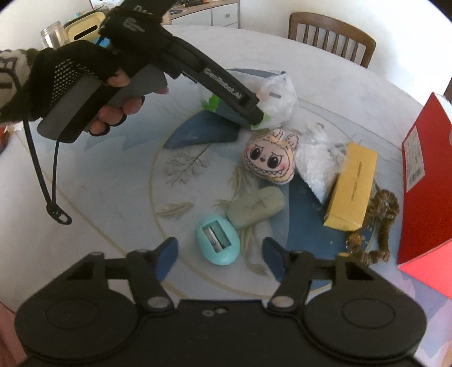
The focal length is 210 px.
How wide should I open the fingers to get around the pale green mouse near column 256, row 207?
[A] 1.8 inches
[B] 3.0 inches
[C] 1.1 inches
[C]
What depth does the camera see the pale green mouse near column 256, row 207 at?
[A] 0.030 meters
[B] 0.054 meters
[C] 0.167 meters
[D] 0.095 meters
[C]
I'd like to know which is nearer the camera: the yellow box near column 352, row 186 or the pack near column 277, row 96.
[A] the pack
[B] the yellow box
[B]
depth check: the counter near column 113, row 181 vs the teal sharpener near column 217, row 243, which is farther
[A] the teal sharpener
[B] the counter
[B]
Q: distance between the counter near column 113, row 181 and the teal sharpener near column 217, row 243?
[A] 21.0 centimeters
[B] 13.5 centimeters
[B]
